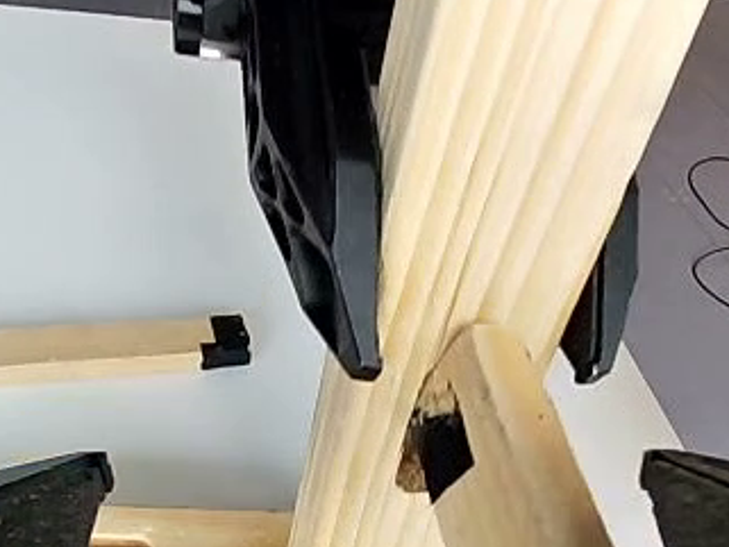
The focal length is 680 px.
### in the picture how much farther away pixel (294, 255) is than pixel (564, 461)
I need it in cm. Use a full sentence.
The distance from the camera to pixel (294, 255) minus the distance to pixel (564, 461) comes out to 2.2 cm.

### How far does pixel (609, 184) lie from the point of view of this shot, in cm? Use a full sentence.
Along the camera's viewing axis, pixel (609, 184) is 10.9 cm out.

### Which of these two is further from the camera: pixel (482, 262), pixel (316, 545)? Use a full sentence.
Of pixel (482, 262) and pixel (316, 545), the camera is farther from pixel (316, 545).

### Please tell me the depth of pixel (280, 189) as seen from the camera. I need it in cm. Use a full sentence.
The depth of pixel (280, 189) is 12.0 cm.

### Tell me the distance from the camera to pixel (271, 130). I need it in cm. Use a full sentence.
Pixel (271, 130) appears at a camera distance of 12.0 cm.

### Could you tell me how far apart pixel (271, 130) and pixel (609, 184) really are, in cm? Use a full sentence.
Pixel (609, 184) lies at a distance from pixel (271, 130) of about 5.4 cm.

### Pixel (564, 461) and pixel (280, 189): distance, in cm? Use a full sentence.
The estimated distance from pixel (280, 189) to pixel (564, 461) is 6.3 cm.

